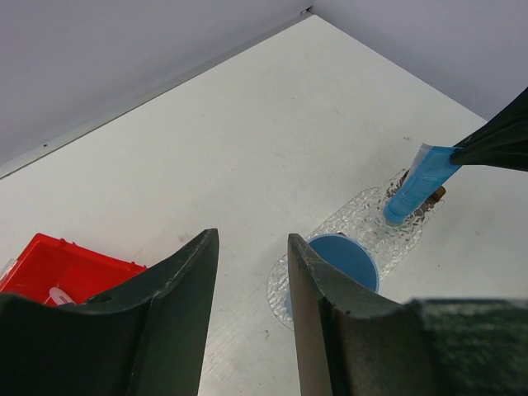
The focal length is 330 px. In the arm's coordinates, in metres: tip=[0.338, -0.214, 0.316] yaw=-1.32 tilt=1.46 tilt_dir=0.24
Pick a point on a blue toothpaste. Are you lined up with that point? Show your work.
Blue toothpaste: at (431, 168)
Where the gripper would land if lowered straight down: (232, 346)
Offset right in the picture ≈ 0.186 m
Offset up in the picture ≈ 0.140 m
Picture right, in the arm's axes = (cos(yaw), sin(yaw)) = (cos(-1.32), sin(-1.32)) = (0.248, -0.969)
Picture up, in the arm's axes = (-sin(yaw), cos(yaw)) = (0.969, 0.248)
Move = offset right × picture right + offset up × picture up = 0.186 × (0.248, -0.969) + 0.140 × (0.969, 0.248) = (0.182, -0.146) m
Target = tip + move = (0.338, -0.214) + (0.182, -0.146) = (0.520, -0.360) m
Length of the move = √(0.182² + (-0.146)²) = 0.233 m
Lined up (within 0.02 m)? 0.233 ≥ 0.02, so no
